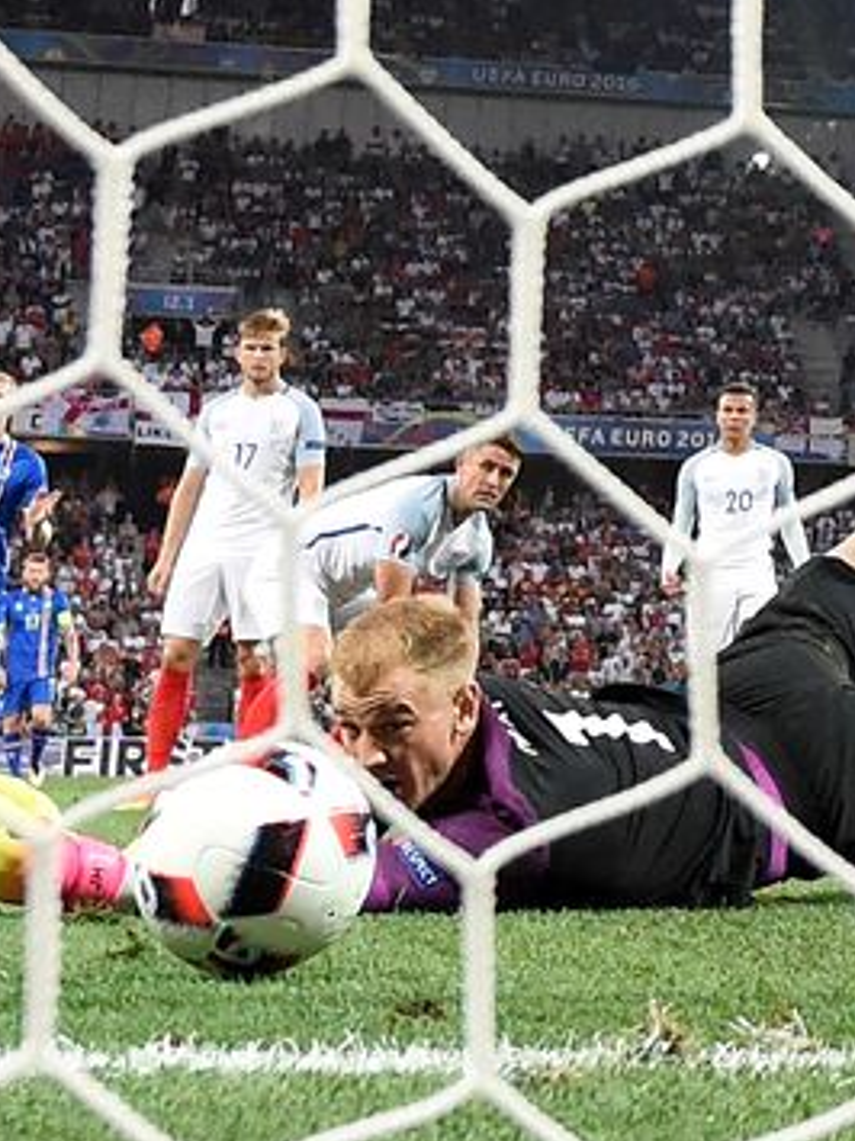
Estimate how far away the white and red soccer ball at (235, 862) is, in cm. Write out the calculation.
Endpoints: (125, 851), (377, 851)
Actual size: about 28.6 cm
Size in the image = 377 - 125 = 252 px
Focal length: about 2180 px
Depth = focal length * actual size / size in the image = 2180 * 28.6 / 252 = 247.4 cm
